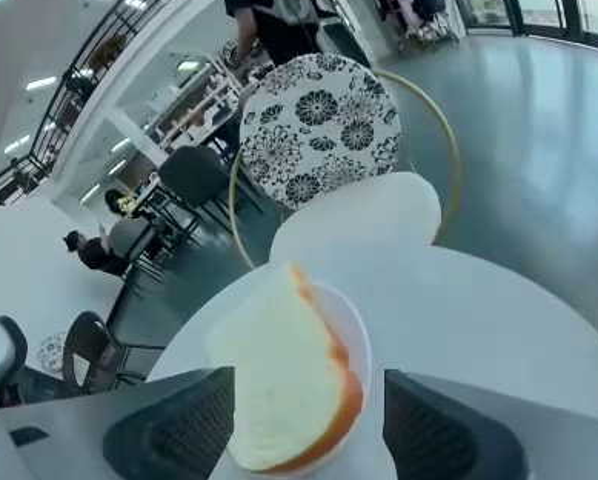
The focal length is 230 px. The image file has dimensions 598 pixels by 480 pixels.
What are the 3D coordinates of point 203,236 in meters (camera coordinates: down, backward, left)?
(-0.054, -2.601, 1.107)

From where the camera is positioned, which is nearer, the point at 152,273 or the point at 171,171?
the point at 171,171

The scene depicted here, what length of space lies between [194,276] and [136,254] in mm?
780

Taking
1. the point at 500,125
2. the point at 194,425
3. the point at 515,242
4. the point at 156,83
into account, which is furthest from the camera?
the point at 156,83

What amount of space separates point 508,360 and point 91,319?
174.5 centimetres

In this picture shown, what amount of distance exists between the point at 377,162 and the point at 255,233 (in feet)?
4.59

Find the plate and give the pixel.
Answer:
(357, 323)

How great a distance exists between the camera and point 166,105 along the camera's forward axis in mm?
3558

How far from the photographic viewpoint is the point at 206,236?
8.363ft

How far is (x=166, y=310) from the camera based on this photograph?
2046 mm

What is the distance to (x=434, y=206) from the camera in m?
0.40

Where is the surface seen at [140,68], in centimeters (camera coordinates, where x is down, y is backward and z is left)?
(-297.0, -306.9, 267.1)

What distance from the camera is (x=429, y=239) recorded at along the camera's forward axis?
1.201 feet

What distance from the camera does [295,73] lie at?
1.652ft

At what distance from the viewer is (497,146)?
102.7 cm

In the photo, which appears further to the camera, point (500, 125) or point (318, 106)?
point (500, 125)

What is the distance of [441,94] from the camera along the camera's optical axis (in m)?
1.63

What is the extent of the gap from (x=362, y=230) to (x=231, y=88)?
4.44m
